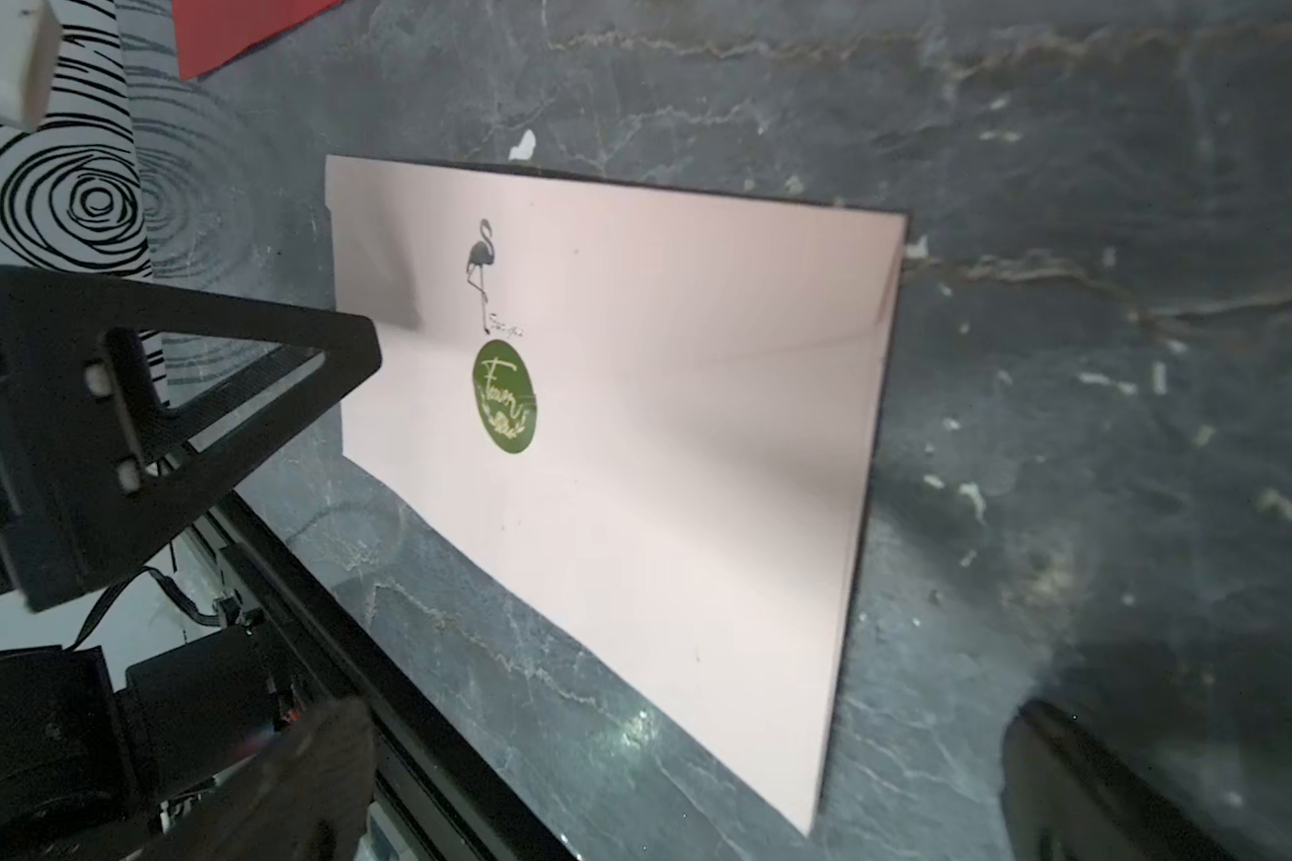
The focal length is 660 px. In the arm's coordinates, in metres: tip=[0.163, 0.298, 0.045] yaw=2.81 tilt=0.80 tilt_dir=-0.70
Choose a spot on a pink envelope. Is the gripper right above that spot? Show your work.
Pink envelope: pixel (613, 412)
Where the gripper would land: (829, 622)
Error right in the picture ≈ -0.059 m
Error up in the picture ≈ 0.026 m
Picture right, in the arm's axes = (cos(yaw), sin(yaw)) = (cos(2.81), sin(2.81)) = (-0.946, 0.326)
Picture up, in the arm's axes = (-sin(yaw), cos(yaw)) = (-0.326, -0.946)
Move = error right * picture right + error up * picture up = -0.059 * (-0.946, 0.326) + 0.026 * (-0.326, -0.946) = (0.047, -0.044) m
New position = tip + move = (0.163, 0.298) + (0.047, -0.044) = (0.210, 0.254) m
Distance to move = sqrt(0.047^2 + (-0.044)^2) = 0.064 m
Lined up (within 0.02 m)? 0.064 >= 0.02, so no
